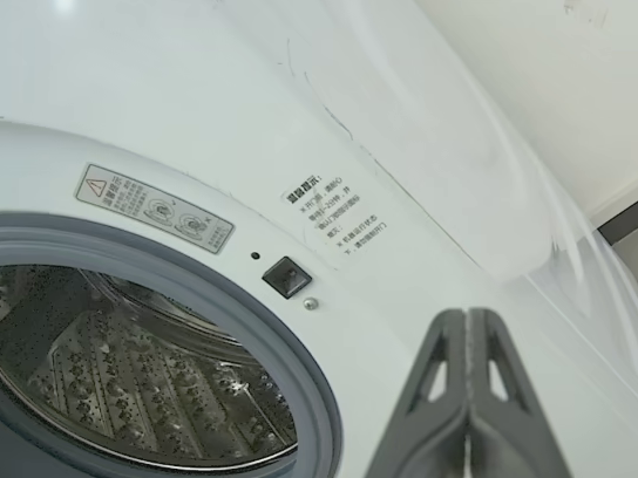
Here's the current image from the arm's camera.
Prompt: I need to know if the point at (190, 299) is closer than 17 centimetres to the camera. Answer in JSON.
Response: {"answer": false}

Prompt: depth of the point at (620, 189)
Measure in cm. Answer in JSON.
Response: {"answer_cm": 88.4}

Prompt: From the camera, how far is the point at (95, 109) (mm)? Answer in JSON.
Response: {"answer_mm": 319}

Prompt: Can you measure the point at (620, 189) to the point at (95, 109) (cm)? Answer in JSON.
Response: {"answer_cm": 82.1}

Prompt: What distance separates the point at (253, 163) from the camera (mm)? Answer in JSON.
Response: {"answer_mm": 315}

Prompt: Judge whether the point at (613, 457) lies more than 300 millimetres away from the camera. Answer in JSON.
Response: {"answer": true}

